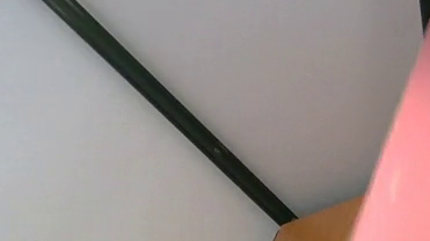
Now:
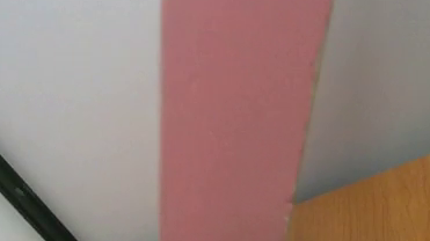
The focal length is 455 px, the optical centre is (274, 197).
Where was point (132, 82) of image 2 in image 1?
[303, 45]
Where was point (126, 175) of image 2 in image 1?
[305, 130]
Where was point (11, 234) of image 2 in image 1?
[215, 188]
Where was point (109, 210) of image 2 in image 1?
[293, 161]
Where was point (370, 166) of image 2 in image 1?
out of view
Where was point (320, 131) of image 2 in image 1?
out of view
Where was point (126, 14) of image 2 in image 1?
out of view
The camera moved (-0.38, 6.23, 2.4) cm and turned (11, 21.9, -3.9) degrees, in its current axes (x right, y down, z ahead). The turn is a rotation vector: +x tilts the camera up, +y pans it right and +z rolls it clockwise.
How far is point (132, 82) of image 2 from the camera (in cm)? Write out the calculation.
Same point in image 1: (303, 45)
Lens distortion: small
Without the rotation = (303, 45) rotated by (-11, -21.9, 3.9) degrees = (134, 130)
Disparity in y = 130 − 82 = 48 px
Pixels from centre = 130 − 197 = -67 px
Depth = (focal length × move down − pixels from centre × move ahead) ÷ disparity = (455 × 6.23 − (-67) × 2.4) ÷ 48 = (2834.65 − (-160.8)) ÷ 48 = 2995.45 ÷ 48 = 62.4 cm
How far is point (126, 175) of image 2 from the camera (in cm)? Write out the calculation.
Same point in image 1: (305, 130)
Lens distortion: small
Without the rotation = (305, 130) rotated by (-11, -21.9, 3.9) degrees = (128, 214)
Disparity in y = 214 − 175 = 39 px
Pixels from centre = 214 − 197 = 17 px
Depth = (focal length × move down − pixels from centre × move ahead) ÷ disparity = (455 × 6.23 − 17 × 2.4) ÷ 39 = (2834.65 − 40.8) ÷ 39 = 2793.85 ÷ 39 = 71.6 cm
